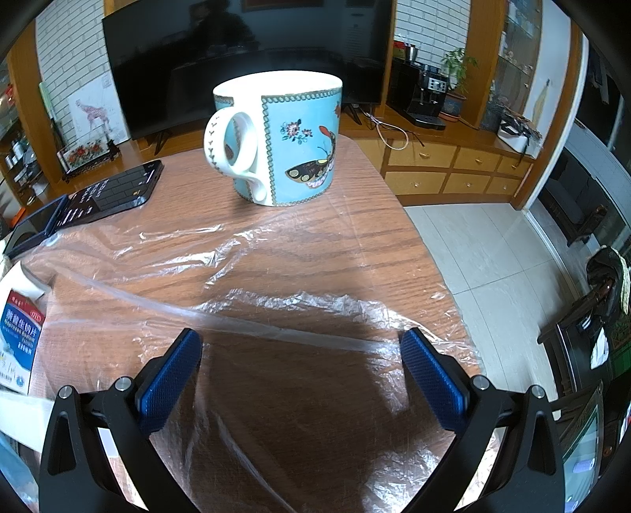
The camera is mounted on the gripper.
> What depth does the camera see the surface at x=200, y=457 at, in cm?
8cm.
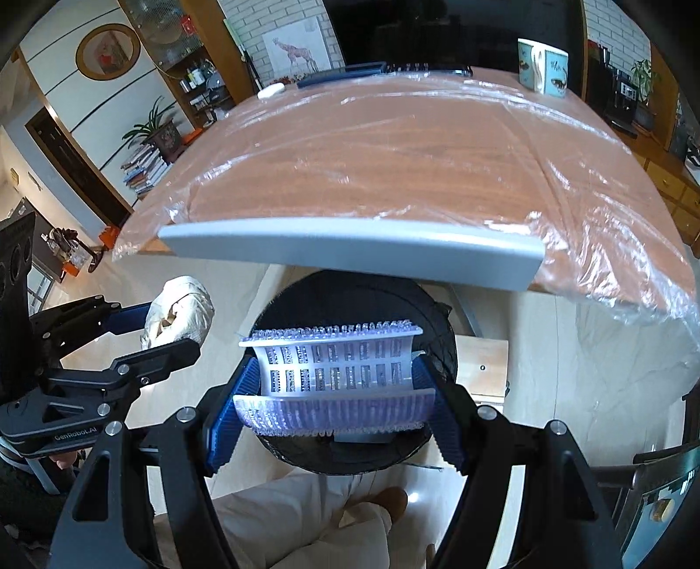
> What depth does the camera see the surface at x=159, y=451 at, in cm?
5cm.
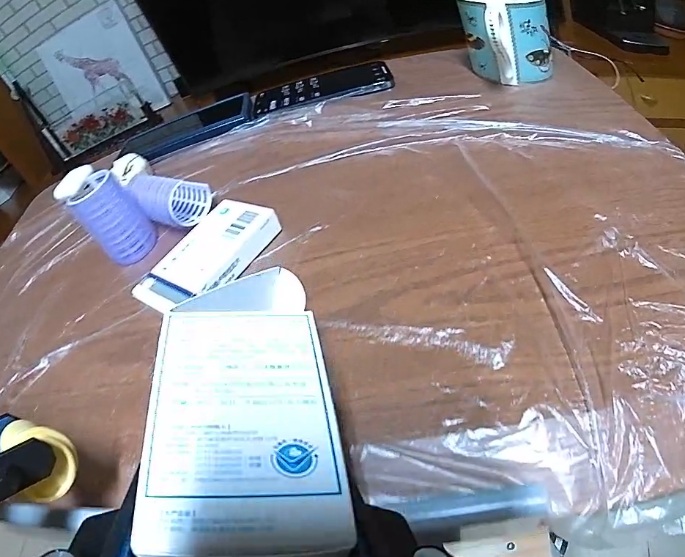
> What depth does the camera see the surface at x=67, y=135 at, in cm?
140cm.
